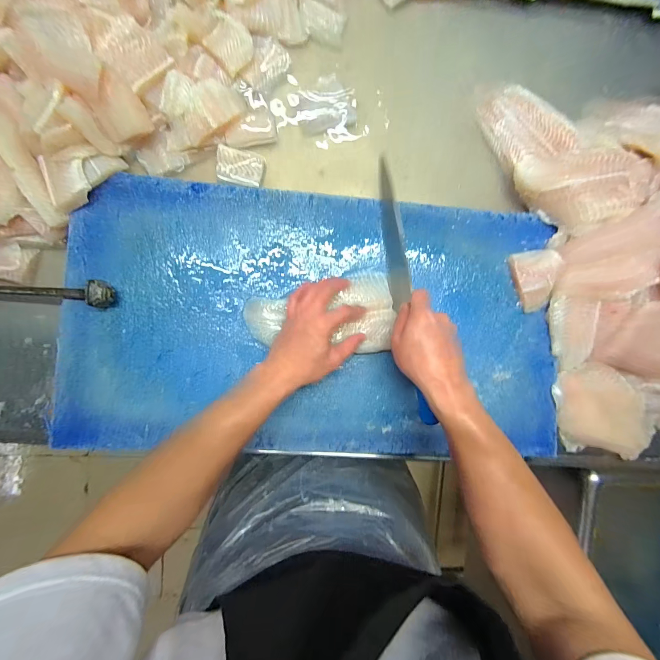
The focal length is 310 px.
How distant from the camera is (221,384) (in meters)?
0.441

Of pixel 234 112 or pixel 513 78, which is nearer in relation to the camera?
pixel 234 112

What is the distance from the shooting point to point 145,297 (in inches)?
16.79

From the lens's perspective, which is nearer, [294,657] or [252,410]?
[294,657]

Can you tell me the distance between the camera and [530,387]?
0.484m

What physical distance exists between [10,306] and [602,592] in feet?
2.440

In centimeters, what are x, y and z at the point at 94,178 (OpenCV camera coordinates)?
(-31.1, -20.0, 40.8)

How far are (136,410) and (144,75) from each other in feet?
1.446

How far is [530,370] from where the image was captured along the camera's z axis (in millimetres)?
483

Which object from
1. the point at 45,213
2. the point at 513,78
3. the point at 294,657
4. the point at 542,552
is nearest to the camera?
the point at 294,657

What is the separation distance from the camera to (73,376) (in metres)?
0.412

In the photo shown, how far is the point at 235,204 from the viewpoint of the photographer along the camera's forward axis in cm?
44.3

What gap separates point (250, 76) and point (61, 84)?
23.3cm

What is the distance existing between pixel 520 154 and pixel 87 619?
2.261 ft

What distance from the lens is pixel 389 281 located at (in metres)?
0.458

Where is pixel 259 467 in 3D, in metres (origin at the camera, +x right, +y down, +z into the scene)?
(-0.110, 0.213, 0.481)

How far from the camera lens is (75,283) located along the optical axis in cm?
42.0

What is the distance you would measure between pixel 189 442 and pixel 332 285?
248 mm

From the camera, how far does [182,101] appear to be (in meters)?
0.415

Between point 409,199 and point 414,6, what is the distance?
28.2cm

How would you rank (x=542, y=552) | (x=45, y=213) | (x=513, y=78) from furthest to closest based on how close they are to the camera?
1. (x=513, y=78)
2. (x=45, y=213)
3. (x=542, y=552)

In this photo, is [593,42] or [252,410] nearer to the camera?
[252,410]

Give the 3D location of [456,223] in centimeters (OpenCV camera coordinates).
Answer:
(19.4, -16.4, 47.5)
